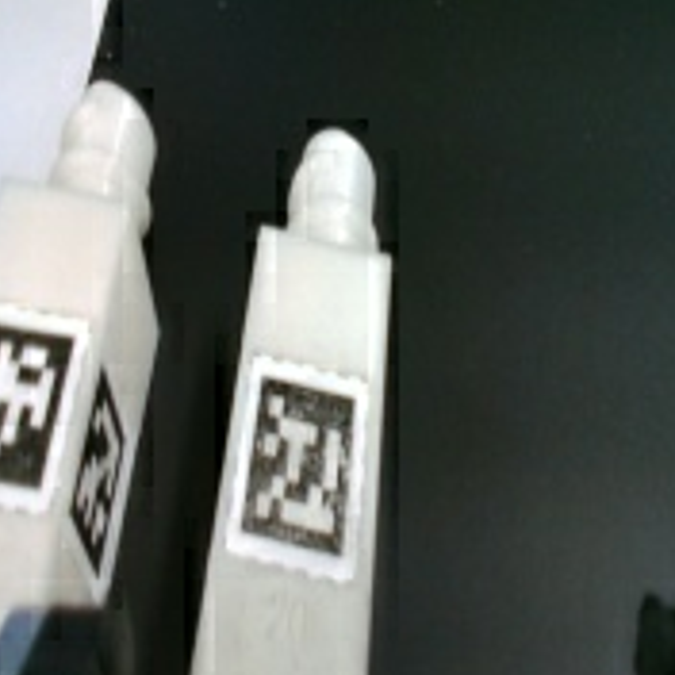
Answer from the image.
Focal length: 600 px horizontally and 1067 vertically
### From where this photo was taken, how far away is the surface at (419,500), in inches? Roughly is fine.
6 inches

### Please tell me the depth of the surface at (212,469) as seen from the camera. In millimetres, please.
148 millimetres

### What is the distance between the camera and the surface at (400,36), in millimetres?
201 millimetres

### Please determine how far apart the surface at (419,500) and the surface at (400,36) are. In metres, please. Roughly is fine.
0.09 metres

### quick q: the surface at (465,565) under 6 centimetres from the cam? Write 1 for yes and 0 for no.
0

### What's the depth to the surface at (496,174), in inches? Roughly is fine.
7 inches

